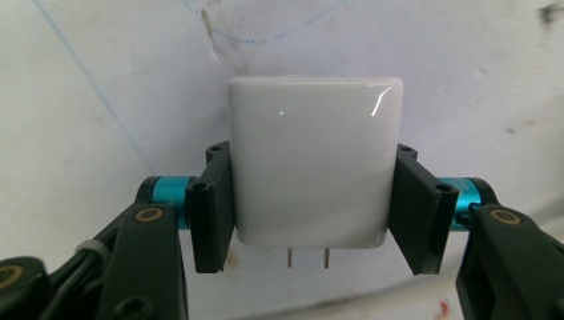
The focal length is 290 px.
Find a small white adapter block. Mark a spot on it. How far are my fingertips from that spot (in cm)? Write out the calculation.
Where the fingertips would meet: pixel (308, 176), depth ≈ 11.2 cm
Small white adapter block: pixel (315, 124), depth ≈ 8.1 cm
Ahead = object depth − fingertip depth = 8.1 − 11.2 = -3.1 cm
Right of the fingertips ≈ -0.1 cm
Down from the fingertips ≈ -1.6 cm
Distance = √(ahead² + right² + down²) = √((-3.1)² + (-0.1)² + (-1.6)²) = 3.5 cm
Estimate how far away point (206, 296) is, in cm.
15.1
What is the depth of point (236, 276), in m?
0.146
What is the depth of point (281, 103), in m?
0.080
